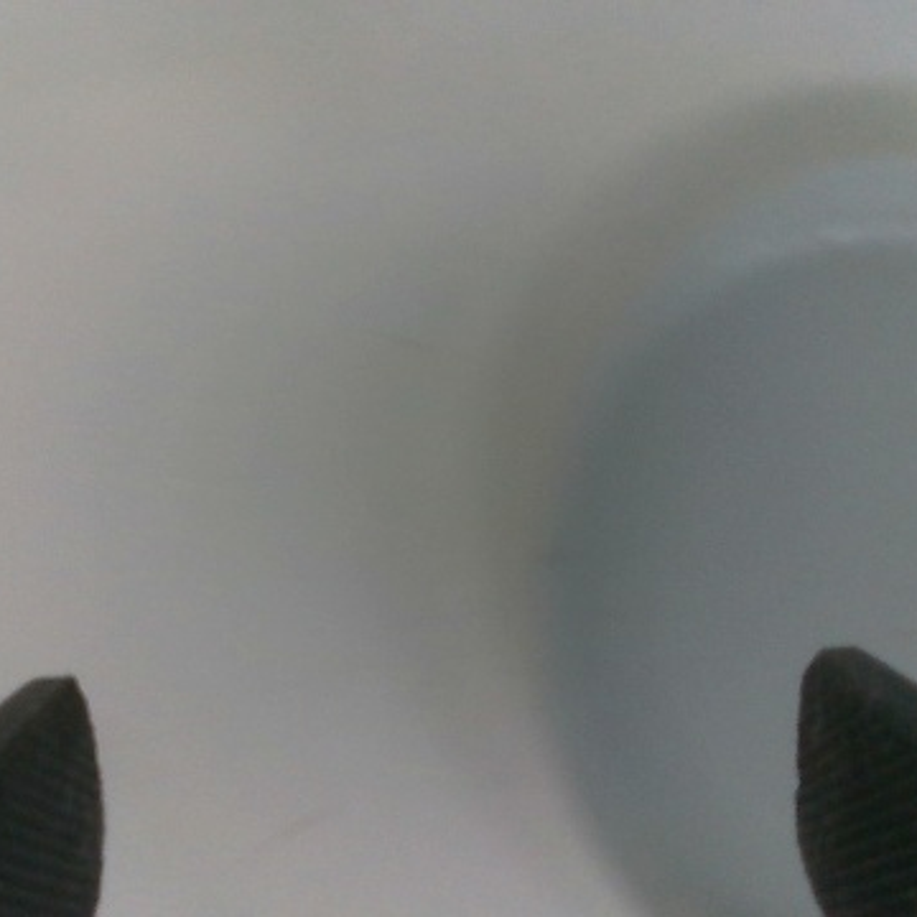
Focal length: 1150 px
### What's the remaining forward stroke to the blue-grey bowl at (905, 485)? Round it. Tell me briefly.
Looks like 0.12 meters.

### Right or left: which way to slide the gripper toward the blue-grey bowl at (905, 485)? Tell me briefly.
Easy: right.

